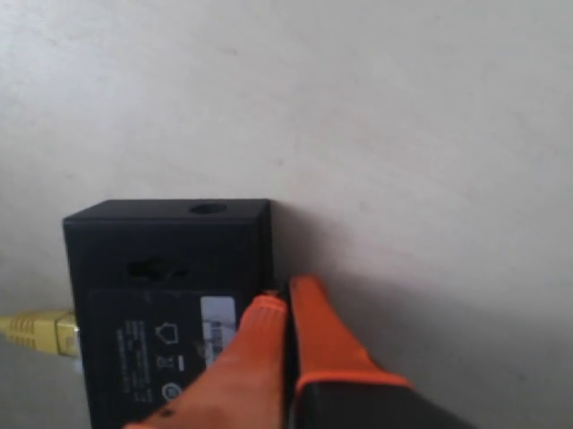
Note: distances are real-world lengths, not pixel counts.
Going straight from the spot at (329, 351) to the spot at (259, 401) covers 2.0 cm.
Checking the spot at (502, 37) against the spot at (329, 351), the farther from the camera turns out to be the spot at (502, 37).
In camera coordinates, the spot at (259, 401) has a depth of 6.5 cm.
